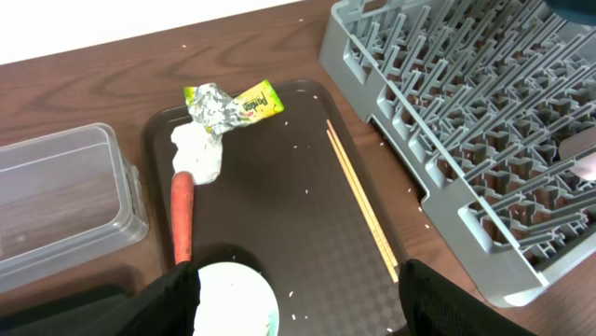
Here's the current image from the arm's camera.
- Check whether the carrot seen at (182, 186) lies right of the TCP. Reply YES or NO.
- NO
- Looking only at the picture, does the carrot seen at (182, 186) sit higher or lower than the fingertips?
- higher
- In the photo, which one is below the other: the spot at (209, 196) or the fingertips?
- the fingertips
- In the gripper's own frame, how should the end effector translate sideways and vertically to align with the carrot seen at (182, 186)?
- left: 15.4 centimetres, then down: 12.3 centimetres
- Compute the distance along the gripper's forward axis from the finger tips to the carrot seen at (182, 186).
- 27.5 centimetres
